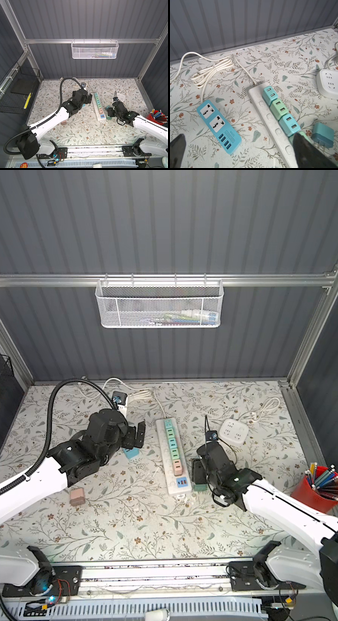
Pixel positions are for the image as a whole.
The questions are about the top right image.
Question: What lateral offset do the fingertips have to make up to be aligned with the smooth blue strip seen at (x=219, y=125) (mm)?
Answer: 54 millimeters to the left

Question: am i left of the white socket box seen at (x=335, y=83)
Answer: Yes

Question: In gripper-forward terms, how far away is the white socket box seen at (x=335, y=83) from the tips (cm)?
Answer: 24.8 centimeters

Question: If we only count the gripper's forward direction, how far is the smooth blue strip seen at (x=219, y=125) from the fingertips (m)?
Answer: 0.157 meters

